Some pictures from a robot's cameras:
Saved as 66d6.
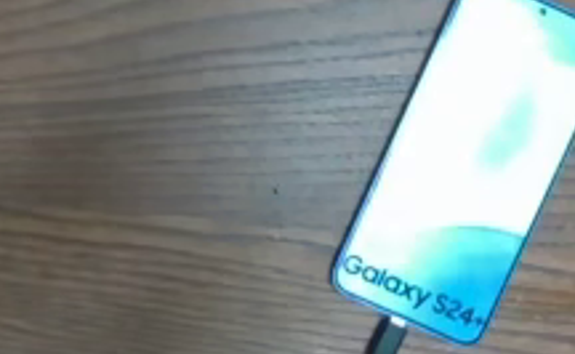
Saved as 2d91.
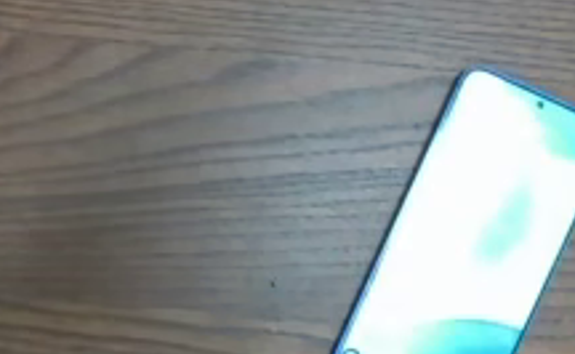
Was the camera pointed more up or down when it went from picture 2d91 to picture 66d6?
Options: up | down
down
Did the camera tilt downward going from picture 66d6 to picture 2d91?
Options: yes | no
no
